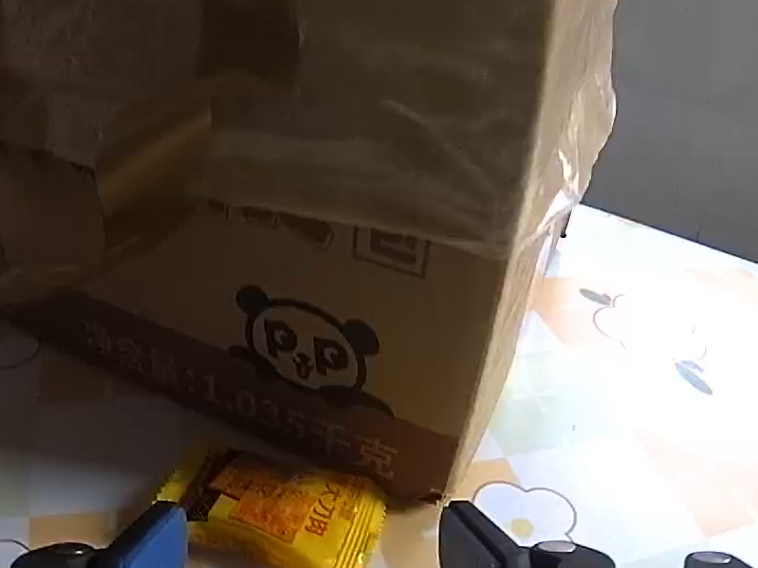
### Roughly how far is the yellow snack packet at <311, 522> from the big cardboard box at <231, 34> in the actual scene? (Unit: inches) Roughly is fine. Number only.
5

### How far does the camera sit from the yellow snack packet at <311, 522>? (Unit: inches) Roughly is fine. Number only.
8

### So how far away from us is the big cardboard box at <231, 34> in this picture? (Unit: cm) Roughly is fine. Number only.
16

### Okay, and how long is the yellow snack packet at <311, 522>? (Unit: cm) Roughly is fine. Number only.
7

